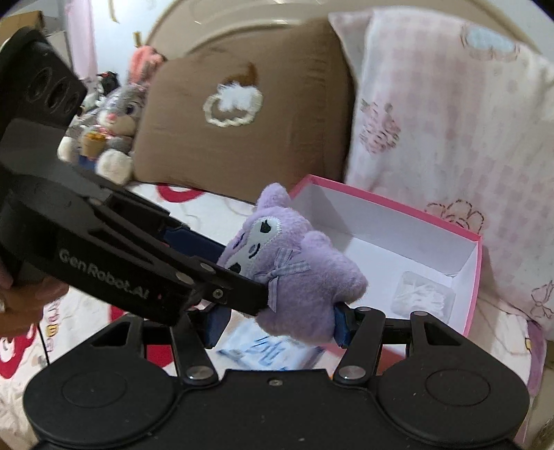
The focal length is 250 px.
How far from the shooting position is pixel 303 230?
0.141 meters

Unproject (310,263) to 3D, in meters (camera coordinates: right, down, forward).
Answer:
(0.017, 0.012, 0.126)

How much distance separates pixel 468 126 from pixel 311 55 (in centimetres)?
24.3

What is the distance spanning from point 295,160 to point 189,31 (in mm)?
520

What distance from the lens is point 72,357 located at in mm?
50

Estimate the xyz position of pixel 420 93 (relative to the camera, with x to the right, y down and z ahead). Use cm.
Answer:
(17.8, -17.8, 24.2)

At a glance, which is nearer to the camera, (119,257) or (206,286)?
(119,257)

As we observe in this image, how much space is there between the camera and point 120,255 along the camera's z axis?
0.066m

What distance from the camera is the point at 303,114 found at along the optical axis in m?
0.360

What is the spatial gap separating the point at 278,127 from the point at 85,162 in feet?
2.219

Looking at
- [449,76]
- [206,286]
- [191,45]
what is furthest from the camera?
[191,45]

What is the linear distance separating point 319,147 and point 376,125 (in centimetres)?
10.2

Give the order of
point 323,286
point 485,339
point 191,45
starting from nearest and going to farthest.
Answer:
1. point 323,286
2. point 485,339
3. point 191,45

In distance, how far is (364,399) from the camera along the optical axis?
0.046m

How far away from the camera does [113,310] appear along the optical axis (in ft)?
1.327

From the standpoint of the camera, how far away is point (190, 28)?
0.494 meters

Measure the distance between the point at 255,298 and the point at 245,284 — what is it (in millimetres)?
11

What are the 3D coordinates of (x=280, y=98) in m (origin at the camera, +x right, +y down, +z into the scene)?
(0.008, -0.220, 0.363)

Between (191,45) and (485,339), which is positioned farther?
(191,45)

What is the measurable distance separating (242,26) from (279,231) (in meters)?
0.541

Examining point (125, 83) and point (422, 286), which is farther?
point (125, 83)

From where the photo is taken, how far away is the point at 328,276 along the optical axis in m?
0.120

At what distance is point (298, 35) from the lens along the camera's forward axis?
311mm
